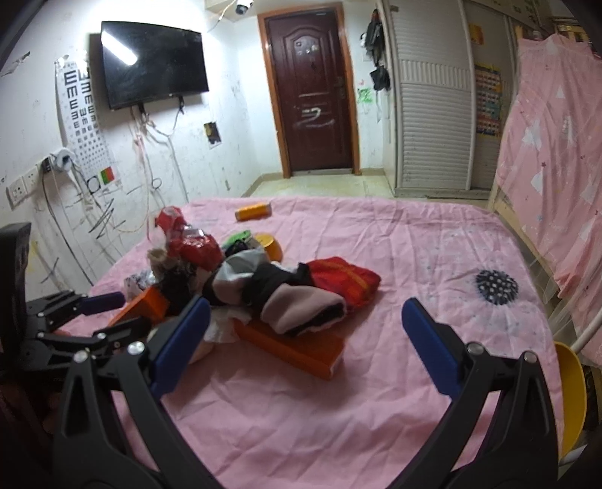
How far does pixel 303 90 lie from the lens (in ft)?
7.112

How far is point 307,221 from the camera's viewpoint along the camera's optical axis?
31.9 cm

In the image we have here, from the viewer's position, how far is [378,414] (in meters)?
0.106

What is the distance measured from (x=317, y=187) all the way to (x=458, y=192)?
1.421 metres

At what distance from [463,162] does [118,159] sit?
251.6cm

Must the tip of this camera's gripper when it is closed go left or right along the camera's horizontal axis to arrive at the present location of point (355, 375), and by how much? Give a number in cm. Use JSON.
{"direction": "right", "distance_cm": 3.4}

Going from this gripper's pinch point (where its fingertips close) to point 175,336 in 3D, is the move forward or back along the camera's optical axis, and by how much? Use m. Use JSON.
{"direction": "back", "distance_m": 0.057}

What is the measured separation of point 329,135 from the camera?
2419 mm

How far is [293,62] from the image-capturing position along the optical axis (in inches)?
78.36

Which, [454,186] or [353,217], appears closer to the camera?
[353,217]

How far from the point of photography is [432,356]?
0.075m

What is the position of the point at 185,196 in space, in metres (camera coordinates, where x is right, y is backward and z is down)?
(-0.807, -1.402, -0.272)

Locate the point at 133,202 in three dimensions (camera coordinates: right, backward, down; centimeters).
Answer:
(-89.9, -96.2, -18.0)

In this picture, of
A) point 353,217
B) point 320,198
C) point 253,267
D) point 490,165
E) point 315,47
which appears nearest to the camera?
point 253,267

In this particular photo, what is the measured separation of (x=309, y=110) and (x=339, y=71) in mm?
572

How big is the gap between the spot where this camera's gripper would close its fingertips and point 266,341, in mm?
54

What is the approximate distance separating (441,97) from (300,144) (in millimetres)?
1617

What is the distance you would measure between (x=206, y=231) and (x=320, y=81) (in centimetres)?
245.6

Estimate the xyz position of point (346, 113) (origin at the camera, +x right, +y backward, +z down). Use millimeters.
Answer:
(459, -2260, -1355)

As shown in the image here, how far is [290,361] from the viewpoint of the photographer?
150 mm

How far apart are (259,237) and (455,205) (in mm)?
274

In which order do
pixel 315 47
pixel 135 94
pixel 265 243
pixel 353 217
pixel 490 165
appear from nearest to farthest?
pixel 265 243
pixel 353 217
pixel 135 94
pixel 490 165
pixel 315 47

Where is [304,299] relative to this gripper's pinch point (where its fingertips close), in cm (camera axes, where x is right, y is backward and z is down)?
(-0.2, -0.4, 0.0)

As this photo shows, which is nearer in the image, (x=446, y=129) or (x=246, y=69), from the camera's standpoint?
(x=446, y=129)

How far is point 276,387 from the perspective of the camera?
0.137m

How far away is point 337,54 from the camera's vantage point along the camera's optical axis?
1892mm

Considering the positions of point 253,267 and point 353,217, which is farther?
point 353,217
